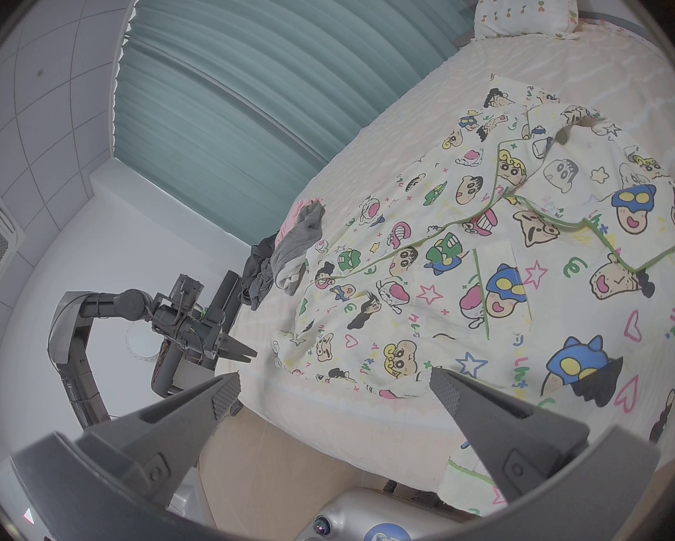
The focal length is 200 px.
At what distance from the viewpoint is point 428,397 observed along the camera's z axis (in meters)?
0.15

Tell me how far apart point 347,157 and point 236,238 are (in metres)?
2.21

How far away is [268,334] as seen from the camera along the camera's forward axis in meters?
0.52

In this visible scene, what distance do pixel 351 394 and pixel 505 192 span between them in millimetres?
290

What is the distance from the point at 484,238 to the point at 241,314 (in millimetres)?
994

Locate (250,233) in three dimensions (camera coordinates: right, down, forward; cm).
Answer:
(-115.6, -49.6, 253.7)

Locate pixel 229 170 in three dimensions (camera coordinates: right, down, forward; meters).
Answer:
(-1.103, -1.033, 1.794)

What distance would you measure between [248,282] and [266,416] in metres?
0.58

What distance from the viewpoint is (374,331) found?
9.54 inches

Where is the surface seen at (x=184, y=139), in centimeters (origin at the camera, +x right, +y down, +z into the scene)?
(-153.7, -133.9, 149.3)

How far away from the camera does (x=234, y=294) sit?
2.29 m

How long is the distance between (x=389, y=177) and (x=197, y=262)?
262.8 centimetres

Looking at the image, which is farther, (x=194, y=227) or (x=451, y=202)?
(x=194, y=227)

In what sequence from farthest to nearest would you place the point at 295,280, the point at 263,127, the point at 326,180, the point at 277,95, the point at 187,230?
the point at 187,230 > the point at 263,127 > the point at 277,95 > the point at 326,180 > the point at 295,280

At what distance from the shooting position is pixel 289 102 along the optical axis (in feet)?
4.06

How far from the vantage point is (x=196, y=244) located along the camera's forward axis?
226.9 cm

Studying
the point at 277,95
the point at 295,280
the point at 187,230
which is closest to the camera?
the point at 295,280

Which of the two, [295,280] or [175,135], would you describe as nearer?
[295,280]

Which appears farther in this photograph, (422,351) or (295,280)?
(295,280)

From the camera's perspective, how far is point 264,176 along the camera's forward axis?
1.82 m

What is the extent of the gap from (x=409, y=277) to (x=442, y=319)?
0.07m

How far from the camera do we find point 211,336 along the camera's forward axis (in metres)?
0.30

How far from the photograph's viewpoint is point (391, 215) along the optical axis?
13.42 inches
